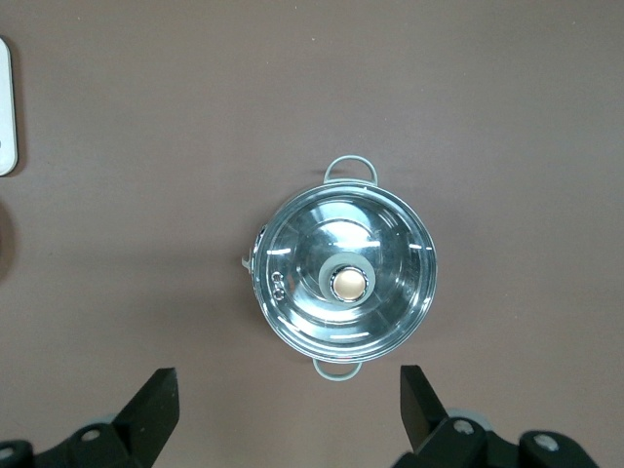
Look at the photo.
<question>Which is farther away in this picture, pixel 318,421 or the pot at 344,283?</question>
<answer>pixel 318,421</answer>
